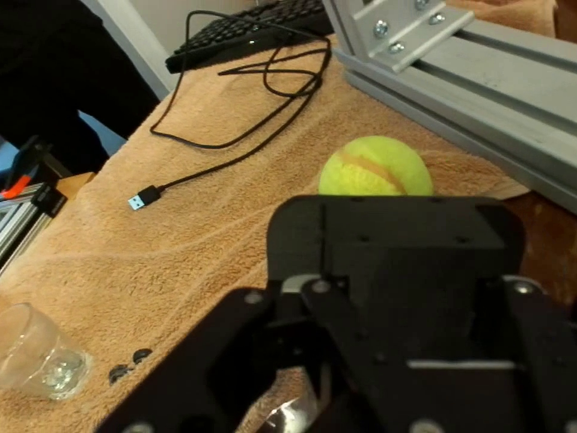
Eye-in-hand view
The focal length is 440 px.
Input: How far would I have to move to get from the surface at x=509, y=396 to the surface at x=131, y=299 in a straight line? Round it.
Output: 32 cm
Input: For this image, determine the depth of the surface at x=509, y=396. Round it.
Output: 8 cm
Input: How far would I have to move to get from the surface at x=297, y=150 to the surface at x=259, y=189 in a straight line? Round it.
Output: 5 cm
Input: What is the distance between the surface at x=422, y=373 and the surface at x=177, y=326, measured point to point? Round it.
Output: 24 cm
Input: Are the camera and the surface at x=422, y=373 separated by more than 7 cm? Reply YES or NO.
Output: YES
Input: Let me know the depth of the surface at x=177, y=326. Round it.
Output: 31 cm
Input: Find the depth of the surface at x=0, y=303. Round it.
Output: 43 cm
